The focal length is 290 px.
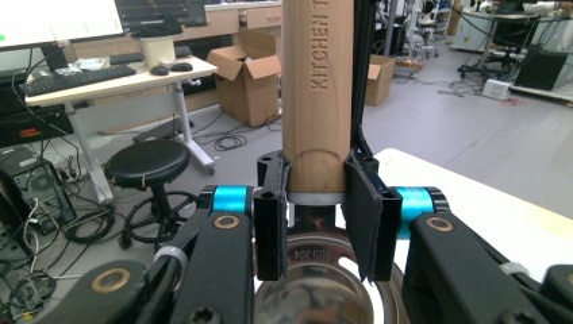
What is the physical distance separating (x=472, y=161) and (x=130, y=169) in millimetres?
2015

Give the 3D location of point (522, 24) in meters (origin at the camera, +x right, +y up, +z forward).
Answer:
(2.598, 1.495, 3.185)

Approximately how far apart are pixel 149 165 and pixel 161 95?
2.923 ft

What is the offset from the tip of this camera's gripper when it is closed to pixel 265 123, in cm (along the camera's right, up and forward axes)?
(-17.5, 31.7, 231.1)

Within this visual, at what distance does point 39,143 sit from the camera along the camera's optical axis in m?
2.116

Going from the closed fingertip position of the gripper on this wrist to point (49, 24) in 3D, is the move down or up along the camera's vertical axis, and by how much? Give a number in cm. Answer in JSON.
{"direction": "up", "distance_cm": 59.2}

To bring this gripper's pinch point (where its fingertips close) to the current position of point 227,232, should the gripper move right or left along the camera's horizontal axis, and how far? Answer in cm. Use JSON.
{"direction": "left", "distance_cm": 2.4}

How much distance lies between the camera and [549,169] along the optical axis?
1.847 m

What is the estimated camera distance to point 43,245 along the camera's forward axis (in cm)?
130.4

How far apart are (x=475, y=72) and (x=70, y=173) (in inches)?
167.48

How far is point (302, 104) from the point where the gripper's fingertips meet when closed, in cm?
3.0

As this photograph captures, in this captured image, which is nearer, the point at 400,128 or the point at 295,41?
the point at 295,41

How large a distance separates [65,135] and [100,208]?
1.074m

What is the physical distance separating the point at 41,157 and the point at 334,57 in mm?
1657

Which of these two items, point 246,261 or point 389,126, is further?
point 389,126

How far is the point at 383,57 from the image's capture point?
9.174ft

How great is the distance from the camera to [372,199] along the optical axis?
79 mm

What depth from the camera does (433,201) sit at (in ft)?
0.268

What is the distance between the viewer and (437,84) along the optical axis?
3.312m

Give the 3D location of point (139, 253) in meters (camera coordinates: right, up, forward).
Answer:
(-0.644, -0.408, 1.288)

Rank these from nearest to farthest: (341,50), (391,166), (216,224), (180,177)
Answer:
1. (216,224)
2. (341,50)
3. (391,166)
4. (180,177)

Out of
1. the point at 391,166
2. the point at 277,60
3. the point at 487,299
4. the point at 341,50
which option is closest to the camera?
the point at 487,299

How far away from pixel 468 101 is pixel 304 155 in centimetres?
332.9

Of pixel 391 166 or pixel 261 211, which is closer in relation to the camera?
pixel 261 211

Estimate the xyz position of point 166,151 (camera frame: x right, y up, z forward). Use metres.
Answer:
(-0.476, 0.037, 1.174)

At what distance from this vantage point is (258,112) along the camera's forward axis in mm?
2341

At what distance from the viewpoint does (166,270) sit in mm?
59
